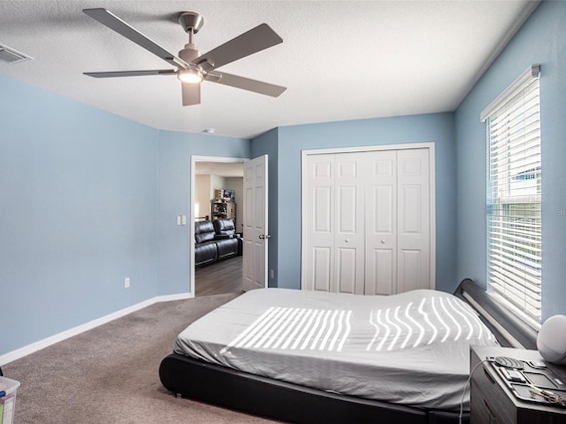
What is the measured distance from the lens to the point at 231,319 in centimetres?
234

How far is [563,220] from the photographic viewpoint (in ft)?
4.90

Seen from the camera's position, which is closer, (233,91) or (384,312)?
(384,312)

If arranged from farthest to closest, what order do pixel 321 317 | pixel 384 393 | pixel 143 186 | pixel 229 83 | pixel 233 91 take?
pixel 143 186 > pixel 233 91 > pixel 321 317 > pixel 229 83 > pixel 384 393

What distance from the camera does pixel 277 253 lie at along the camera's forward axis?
4265 mm

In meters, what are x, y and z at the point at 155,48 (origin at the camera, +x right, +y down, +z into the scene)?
(-0.65, -0.84, 1.57)

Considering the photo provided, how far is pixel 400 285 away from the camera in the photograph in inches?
150

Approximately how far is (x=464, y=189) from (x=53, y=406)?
3867mm

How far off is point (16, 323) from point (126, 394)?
4.45ft

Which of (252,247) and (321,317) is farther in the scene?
(252,247)

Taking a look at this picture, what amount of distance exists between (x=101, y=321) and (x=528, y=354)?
12.5 feet

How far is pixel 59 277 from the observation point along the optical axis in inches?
119

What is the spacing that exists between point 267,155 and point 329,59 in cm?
208

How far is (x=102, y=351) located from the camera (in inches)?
110

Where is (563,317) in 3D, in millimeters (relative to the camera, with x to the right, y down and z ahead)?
(1076, 404, 1234)

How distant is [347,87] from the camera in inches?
114

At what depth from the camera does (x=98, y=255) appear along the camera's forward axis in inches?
136

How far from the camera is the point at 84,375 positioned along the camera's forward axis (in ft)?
7.81

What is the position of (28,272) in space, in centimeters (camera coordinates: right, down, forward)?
(-229, 54, 273)

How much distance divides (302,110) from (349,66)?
1.19m

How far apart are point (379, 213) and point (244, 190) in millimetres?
2130

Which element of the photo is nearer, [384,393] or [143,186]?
[384,393]

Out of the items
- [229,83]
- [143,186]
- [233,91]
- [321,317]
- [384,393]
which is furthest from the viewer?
[143,186]
